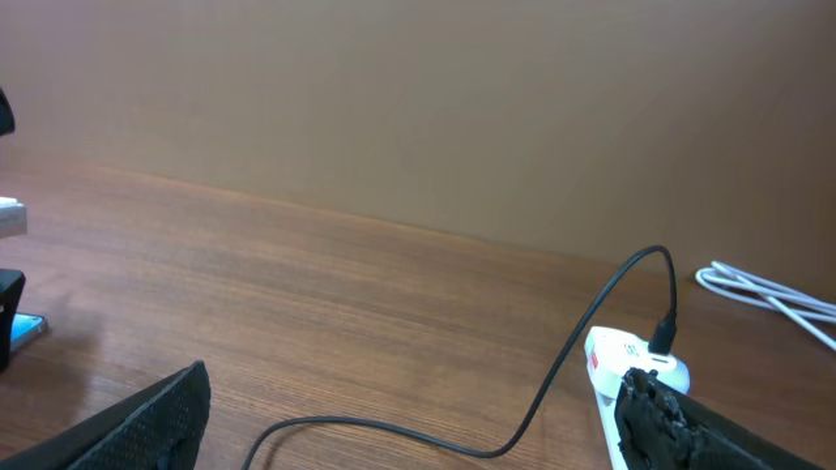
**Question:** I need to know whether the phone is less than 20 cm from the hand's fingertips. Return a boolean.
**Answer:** False

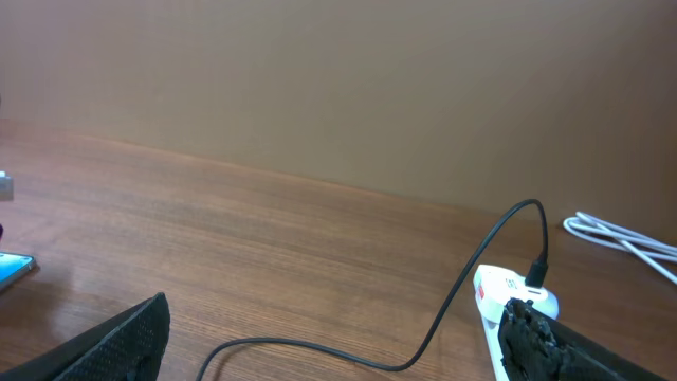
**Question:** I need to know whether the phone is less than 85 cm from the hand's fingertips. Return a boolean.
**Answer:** True

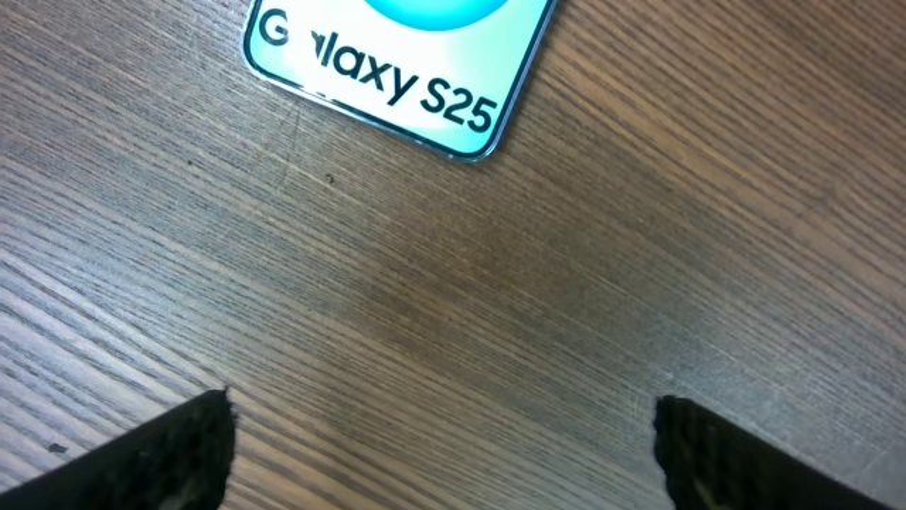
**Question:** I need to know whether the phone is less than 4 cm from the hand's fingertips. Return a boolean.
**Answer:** False

